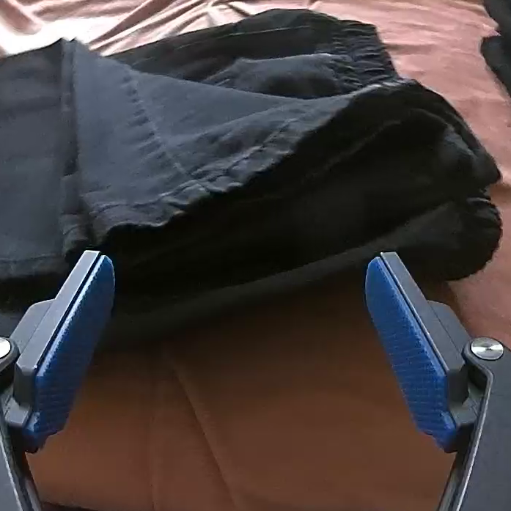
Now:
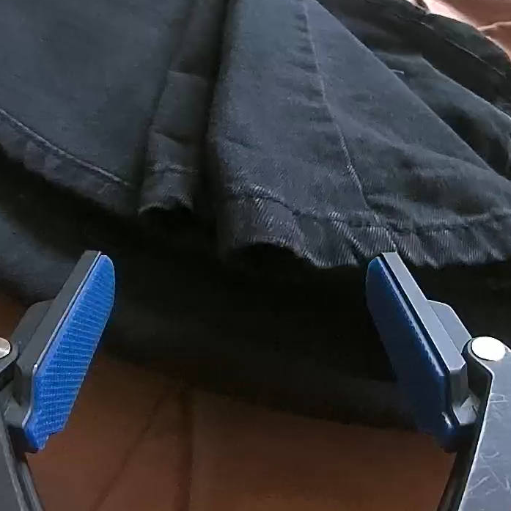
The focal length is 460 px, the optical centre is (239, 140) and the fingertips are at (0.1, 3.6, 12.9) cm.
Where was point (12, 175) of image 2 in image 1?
out of view
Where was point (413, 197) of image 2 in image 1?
[224, 155]
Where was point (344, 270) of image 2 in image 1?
[175, 219]
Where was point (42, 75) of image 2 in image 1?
out of view
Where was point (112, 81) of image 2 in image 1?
[31, 204]
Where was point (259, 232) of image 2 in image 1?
[108, 225]
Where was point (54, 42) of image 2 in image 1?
out of view
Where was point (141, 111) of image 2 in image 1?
[54, 210]
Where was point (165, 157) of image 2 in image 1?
[68, 225]
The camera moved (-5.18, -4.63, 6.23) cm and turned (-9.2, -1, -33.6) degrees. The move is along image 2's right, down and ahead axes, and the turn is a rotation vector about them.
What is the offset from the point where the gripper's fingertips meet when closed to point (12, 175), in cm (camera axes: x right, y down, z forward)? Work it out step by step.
Same point in image 1: out of view, so can't triangulate
Depth by eye ≈ 14.6 cm
Right of the camera ≈ -7.9 cm
Down from the camera ≈ 1.2 cm
From the fingertips = (right, down, depth) - fingertips = (-7.9, 1.2, 14.6) - (0.1, 3.6, 12.9) = (-8.0, -2.4, 1.7) cm
Would closing now pinch that exact spot? no
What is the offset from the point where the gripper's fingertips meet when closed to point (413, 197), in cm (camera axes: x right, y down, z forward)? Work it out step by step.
Same point in image 1: (224, 155)
Lens distortion: noticeable, but triangulation still works here
Without the rotation = (224, 155) rotated by (9.2, 1, 33.6) degrees = (247, 76)
Shift in x = 247 - 413 = -166 px
Pixels from centre = 247 - 239 = 8 px
Depth = (focal length × move right - pixels from centre × move ahead) / shift = (460 × (-5.18) - 8 × 6.23) / (-166) = (-2382.8 - 49.84) / (-166) = -2432.64 / (-166) = 14.7 cm
Right of the camera ≈ 5.9 cm
Down from the camera ≈ 1.9 cm
From the fingertips = (right, down, depth) - fingertips = (5.9, 1.9, 14.7) - (0.1, 3.6, 12.9) = (5.8, -1.7, 1.8) cm
Would closing now pinch that exact spot? no
